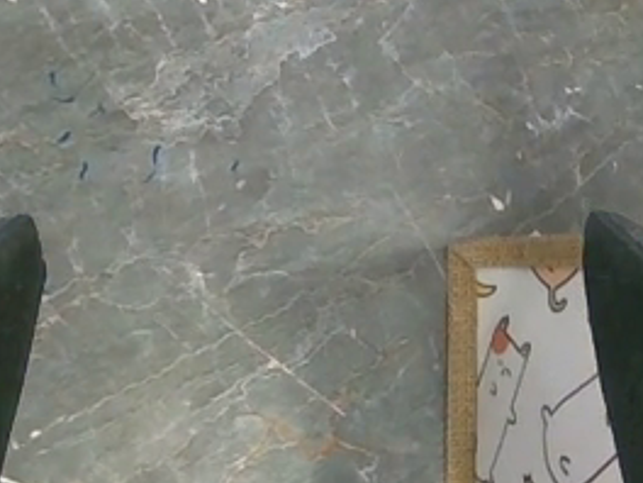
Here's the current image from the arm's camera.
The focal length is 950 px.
How far is the spot at (127, 447) from me, looking through this camera?
A) 342 millimetres
B) 727 millimetres

A

As seen in the photo, which lies farther from the camera: the spot at (468, 291) or the spot at (35, 359)?
A) the spot at (35, 359)
B) the spot at (468, 291)

B

For this image, is the spot at (71, 271) less than 600 millimetres away from the camera?
A) Yes
B) No

A

